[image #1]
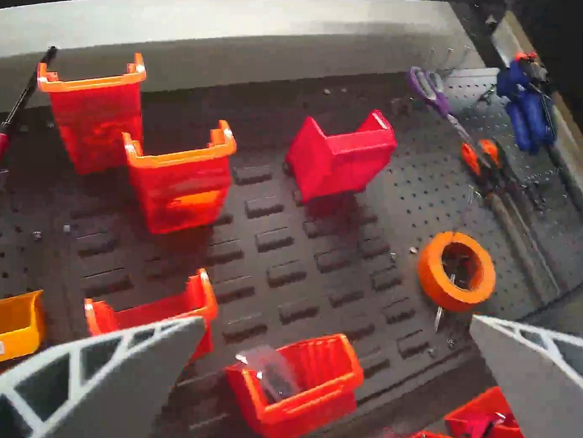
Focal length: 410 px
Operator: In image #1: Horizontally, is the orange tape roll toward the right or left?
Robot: Right
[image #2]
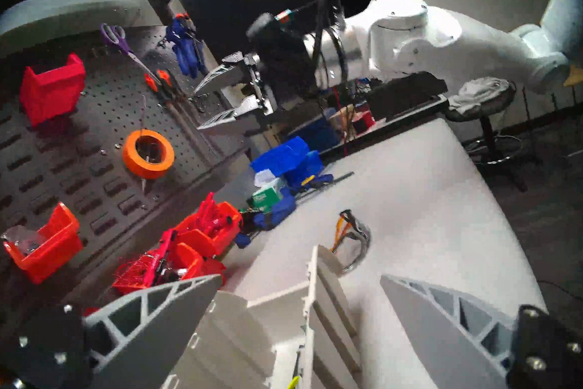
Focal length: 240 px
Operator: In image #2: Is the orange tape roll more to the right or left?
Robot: Left
